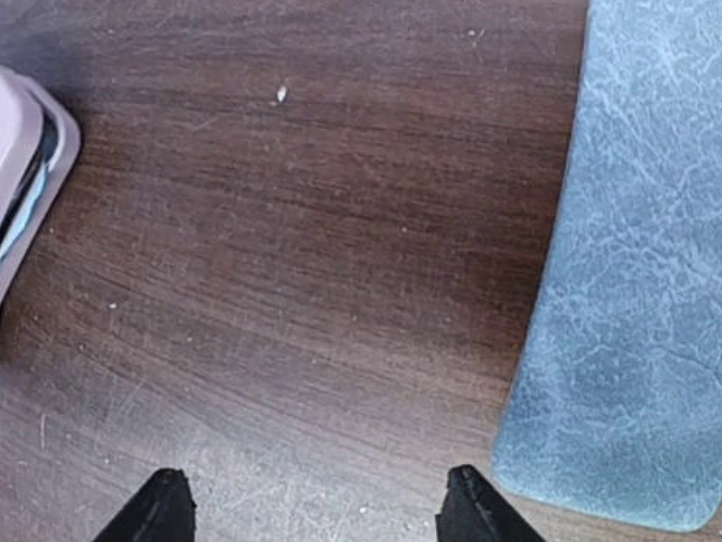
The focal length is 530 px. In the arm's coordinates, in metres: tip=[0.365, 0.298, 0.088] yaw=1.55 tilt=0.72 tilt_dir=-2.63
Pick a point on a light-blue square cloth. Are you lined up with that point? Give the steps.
Light-blue square cloth: pixel (637, 385)
Spot straight below the gripper: (407, 421)
Gap right in the picture ≈ 0.068 m
Gap up in the picture ≈ 0.014 m
Picture right, in the arm's axes = (cos(yaw), sin(yaw)) = (cos(1.55), sin(1.55)) = (0.021, 1.000)
Picture up, in the arm's axes = (-sin(yaw), cos(yaw)) = (-1.000, 0.021)
Move = gap right × picture right + gap up × picture up = 0.068 × (0.021, 1.000) + 0.014 × (-1.000, 0.021) = (-0.013, 0.068) m
Goal = tip + move = (0.365, 0.298) + (-0.013, 0.068) = (0.352, 0.366) m
Distance to move = √((-0.013)² + 0.068²) = 0.069 m
Lined up (within 0.02 m)? 0.069 ≥ 0.02, so no
